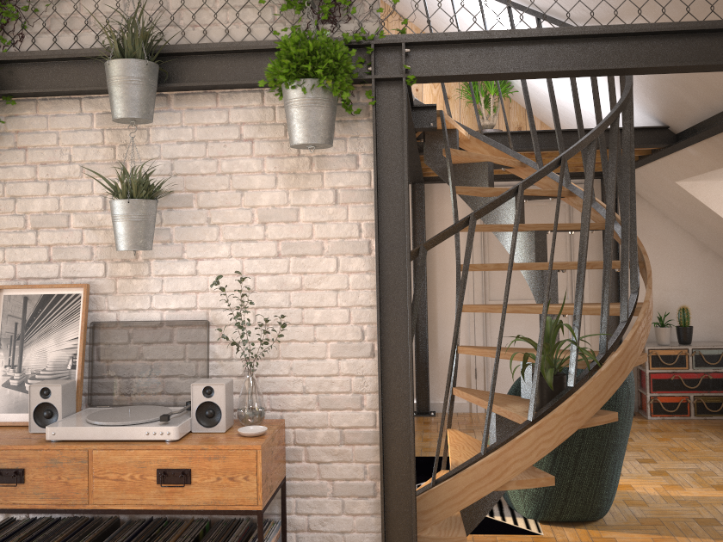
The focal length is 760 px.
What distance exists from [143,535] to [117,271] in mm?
1072

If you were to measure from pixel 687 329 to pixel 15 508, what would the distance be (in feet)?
20.5

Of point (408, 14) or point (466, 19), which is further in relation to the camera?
point (408, 14)

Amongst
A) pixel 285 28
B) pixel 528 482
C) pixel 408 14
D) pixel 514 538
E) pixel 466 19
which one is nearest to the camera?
pixel 285 28

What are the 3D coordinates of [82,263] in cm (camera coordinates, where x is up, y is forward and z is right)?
(3, 330, -120)

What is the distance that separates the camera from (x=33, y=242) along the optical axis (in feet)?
10.9

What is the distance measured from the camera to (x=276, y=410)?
3228mm

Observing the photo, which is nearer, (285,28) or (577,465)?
(285,28)

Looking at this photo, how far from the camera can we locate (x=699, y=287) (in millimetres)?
7607

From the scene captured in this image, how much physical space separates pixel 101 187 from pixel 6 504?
1293 mm

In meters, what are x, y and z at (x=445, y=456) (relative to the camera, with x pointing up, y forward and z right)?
(-1.03, 4.30, 0.47)

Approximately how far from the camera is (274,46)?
3.04 meters

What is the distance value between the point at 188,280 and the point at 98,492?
35.5 inches

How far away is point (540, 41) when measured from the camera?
3.04 metres

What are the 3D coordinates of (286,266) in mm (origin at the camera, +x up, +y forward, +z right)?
(21, 3209, -316)

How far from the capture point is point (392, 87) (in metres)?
3.11

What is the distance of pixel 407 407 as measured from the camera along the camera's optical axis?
3.13m

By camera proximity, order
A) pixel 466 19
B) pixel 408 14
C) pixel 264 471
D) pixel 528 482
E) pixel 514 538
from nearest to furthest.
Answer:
pixel 264 471
pixel 528 482
pixel 514 538
pixel 466 19
pixel 408 14

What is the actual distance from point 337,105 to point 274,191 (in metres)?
0.45

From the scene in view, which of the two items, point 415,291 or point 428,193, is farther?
point 428,193

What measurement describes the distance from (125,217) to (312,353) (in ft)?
3.07

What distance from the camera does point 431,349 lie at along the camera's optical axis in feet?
25.9

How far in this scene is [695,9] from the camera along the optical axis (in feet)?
11.9
